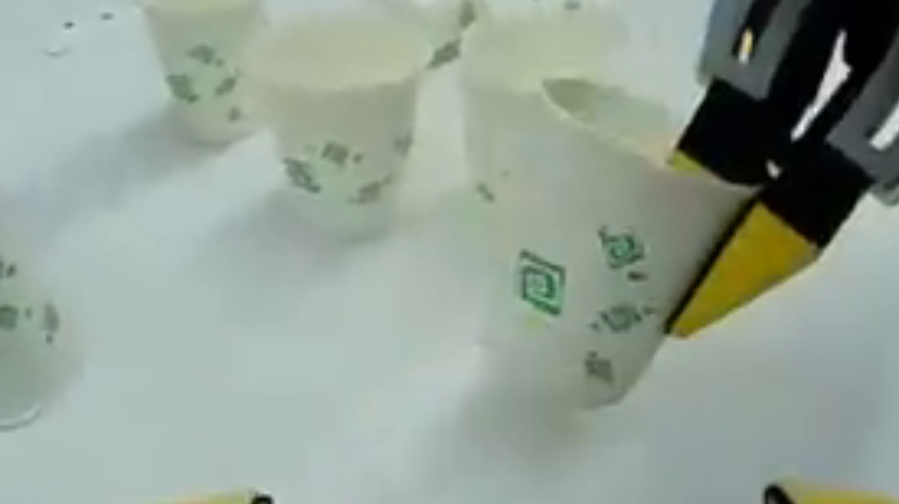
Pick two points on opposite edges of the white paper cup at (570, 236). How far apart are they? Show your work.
Real span ≈ 5.7 cm
Endpoints: (501, 195), (678, 301)
Span in the image = √((678 - 501)² + (301 - 195)²) = 206 px
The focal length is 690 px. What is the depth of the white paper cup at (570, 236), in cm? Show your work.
Distance from the camera = focal length · real span / span in the image = 690 · 5.7 / 206 = 19.1 cm
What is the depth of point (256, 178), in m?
0.339
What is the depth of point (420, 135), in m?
0.384
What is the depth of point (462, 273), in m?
0.301
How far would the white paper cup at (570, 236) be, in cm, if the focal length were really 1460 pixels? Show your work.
Distance from the camera = focal length · real span / span in the image = 1460 · 5.7 / 206 = 40.4 cm
